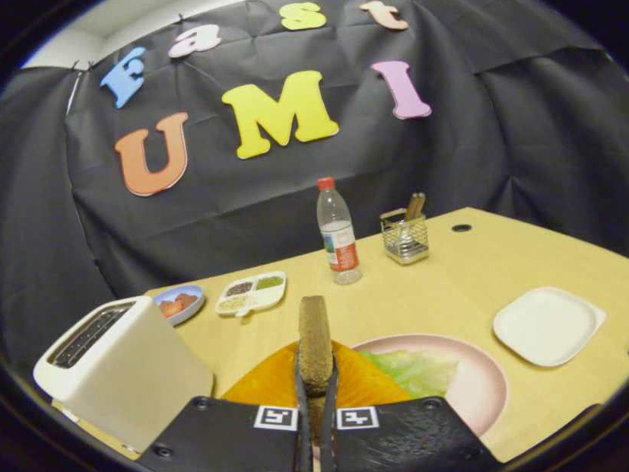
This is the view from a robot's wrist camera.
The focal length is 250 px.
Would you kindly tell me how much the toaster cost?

Sorry, I can't tell its price.

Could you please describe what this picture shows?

A gripper holds a brown, bread-like slice above a light wooden table with a toaster, a bottle, dishes and a plate with lettuce, in front of black fabric decorated with colourful letters.

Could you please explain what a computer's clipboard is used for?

It temporarily holds copied or cut content so that it can be pasted elsewhere.

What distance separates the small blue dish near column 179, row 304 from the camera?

Approx. 499 mm.

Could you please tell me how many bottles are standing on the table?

Just one bottle.

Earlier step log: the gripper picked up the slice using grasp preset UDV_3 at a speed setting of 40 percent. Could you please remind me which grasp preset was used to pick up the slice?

The grasp preset used was UDV_3.

